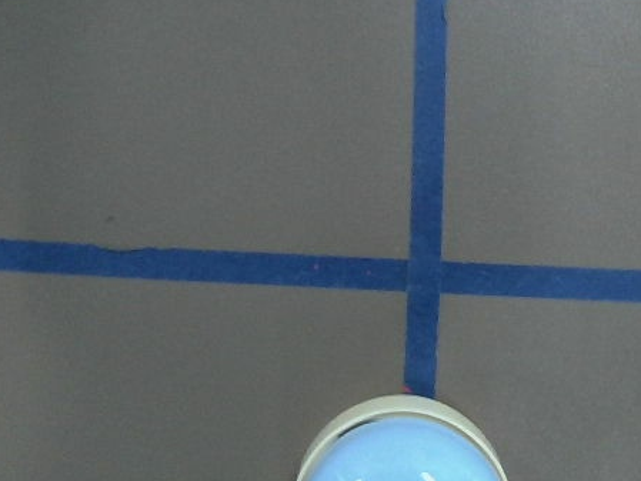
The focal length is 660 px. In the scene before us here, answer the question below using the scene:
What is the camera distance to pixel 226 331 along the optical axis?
206 mm

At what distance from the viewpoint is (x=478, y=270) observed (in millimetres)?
199

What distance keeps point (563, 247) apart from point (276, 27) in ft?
0.366

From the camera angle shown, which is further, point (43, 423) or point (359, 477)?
point (43, 423)

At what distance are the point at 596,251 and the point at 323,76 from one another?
10.0 cm

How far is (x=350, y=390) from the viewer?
0.203 metres

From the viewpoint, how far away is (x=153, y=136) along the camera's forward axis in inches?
8.16

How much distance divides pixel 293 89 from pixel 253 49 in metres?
0.018

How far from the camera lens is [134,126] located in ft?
0.681

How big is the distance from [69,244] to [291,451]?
0.307 ft

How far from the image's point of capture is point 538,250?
198mm

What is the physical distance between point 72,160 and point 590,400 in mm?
175

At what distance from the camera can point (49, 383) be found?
21.2 cm

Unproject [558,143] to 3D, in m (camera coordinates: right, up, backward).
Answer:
(0.073, 0.030, -0.196)

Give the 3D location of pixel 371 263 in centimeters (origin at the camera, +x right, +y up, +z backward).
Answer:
(1.6, -0.7, -20.2)

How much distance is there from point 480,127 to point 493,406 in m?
0.085

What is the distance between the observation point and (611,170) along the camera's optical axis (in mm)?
195

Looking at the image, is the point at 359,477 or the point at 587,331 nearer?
the point at 359,477

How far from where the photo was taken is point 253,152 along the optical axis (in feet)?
0.671

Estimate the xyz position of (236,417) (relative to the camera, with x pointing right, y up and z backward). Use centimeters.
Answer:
(-2.5, -5.4, -20.7)
